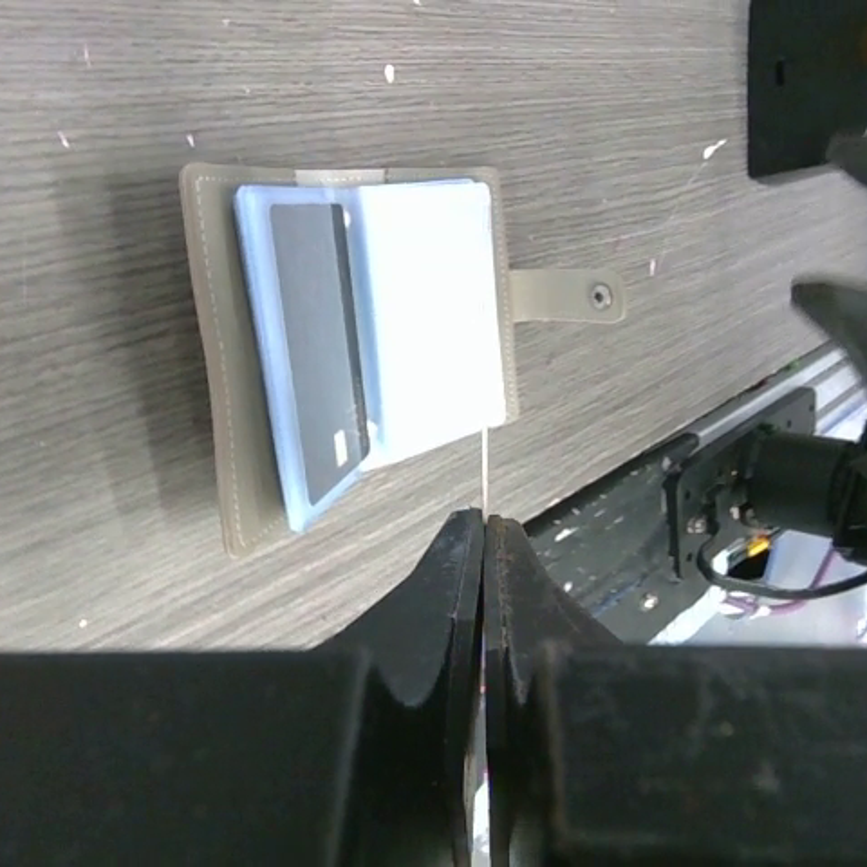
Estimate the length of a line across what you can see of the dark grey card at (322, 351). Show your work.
Physical size ≈ 8.4 cm
Edge pixels: (305, 205), (338, 483)
Apparent size = √((338 - 305)² + (483 - 205)²) = 280 px
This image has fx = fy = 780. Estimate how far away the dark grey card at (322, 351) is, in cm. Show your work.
Depth = focal length · physical size / apparent size = 780 · 8.4 / 280 = 23.4 cm
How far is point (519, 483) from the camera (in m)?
0.35
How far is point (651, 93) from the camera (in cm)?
38.8
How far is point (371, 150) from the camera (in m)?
0.27
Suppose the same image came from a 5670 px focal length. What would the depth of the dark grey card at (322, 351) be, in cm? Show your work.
Depth = focal length · physical size / apparent size = 5670 · 8.4 / 280 = 170.1 cm
